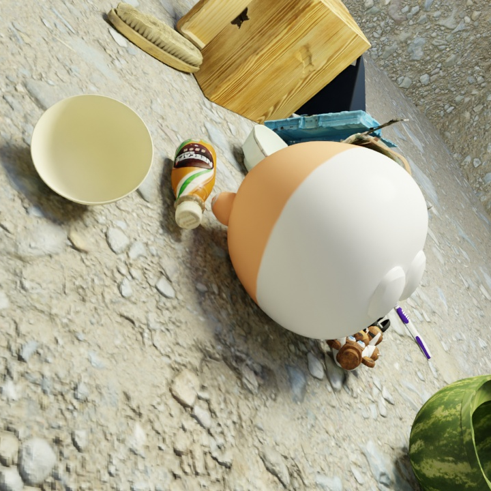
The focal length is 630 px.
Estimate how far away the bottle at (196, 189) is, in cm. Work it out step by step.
Edge pixels: (196, 139), (188, 229)
Actual size across the view ≈ 12.1 cm
Size in pixels = √((196 − 188)² + (229 − 139)²) = 90 px
Depth = focal length × actual size / size in pixels = 630 × 12.1 / 90 = 84.7 cm
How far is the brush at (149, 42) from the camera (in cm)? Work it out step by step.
Edge pixels: (111, 9), (200, 65)
Actual size across the view ≈ 18.1 cm
Size in pixels = √((200 − 111)² + (65 − 9)²) = 105 px
Depth = focal length × actual size / size in pixels = 630 × 18.1 / 105 = 108.6 cm
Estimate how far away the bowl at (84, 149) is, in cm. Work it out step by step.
Edge pixels: (30, 149), (153, 149)
Actual size across the view ≈ 13.2 cm
Size in pixels = 153 − 30 = 123 px
Depth = focal length × actual size / size in pixels = 630 × 13.2 / 123 = 67.6 cm
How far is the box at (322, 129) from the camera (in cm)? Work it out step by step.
Edge pixels: (264, 123), (395, 146)
Actual size across the view ≈ 27.3 cm
Size in pixels = √((395 − 264)² + (146 − 123)²) = 133 px
Depth = focal length × actual size / size in pixels = 630 × 27.3 / 133 = 129.3 cm
